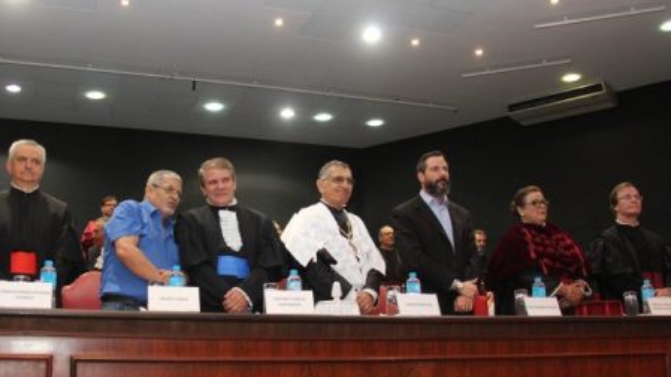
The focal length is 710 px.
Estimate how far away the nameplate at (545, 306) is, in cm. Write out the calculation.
Edge pixels: (524, 306), (559, 306)
Actual span ≈ 15.3 cm
Apparent span = 559 - 524 = 35 px
Distance from the camera = focal length × actual span / apparent span = 710 × 15.3 / 35 = 310.4 cm
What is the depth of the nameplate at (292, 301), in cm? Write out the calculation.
Edge pixels: (263, 301), (314, 301)
Actual span ≈ 18.3 cm
Apparent span = 314 - 263 = 51 px
Distance from the camera = focal length × actual span / apparent span = 710 × 18.3 / 51 = 254.8 cm
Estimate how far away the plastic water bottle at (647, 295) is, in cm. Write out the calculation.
Edge pixels: (648, 278), (648, 313)
Actual span ≈ 17.3 cm
Apparent span = 313 - 278 = 35 px
Distance from the camera = focal length × actual span / apparent span = 710 × 17.3 / 35 = 350.9 cm
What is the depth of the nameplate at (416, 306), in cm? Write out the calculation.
Edge pixels: (396, 304), (439, 304)
Actual span ≈ 16.8 cm
Apparent span = 439 - 396 = 43 px
Distance from the camera = focal length × actual span / apparent span = 710 × 16.8 / 43 = 277.4 cm
